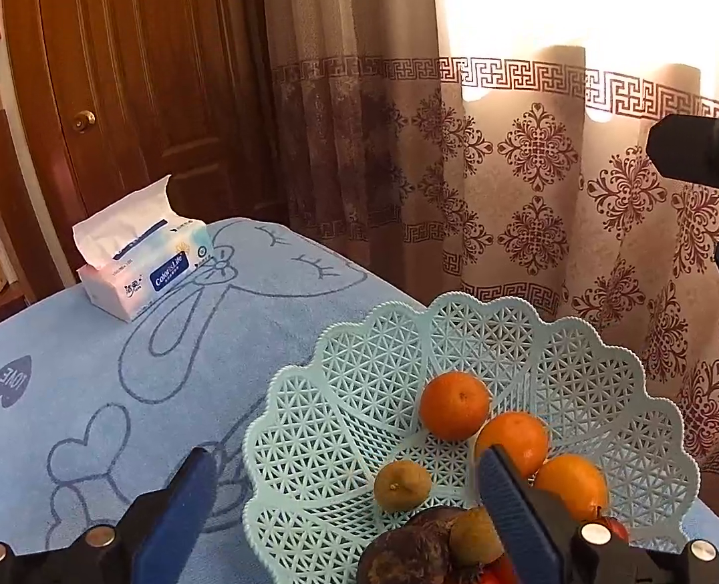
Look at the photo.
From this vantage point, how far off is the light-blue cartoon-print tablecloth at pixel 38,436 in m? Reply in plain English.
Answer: About 0.23 meters.
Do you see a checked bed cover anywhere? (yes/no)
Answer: no
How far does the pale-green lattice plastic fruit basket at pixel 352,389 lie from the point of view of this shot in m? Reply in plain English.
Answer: Around 0.23 meters.
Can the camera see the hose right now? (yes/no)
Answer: no
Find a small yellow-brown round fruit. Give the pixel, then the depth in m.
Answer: 402,484, 0.18 meters
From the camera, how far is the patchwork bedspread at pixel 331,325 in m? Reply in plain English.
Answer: This image doesn't seem to have a patchwork bedspread in it.
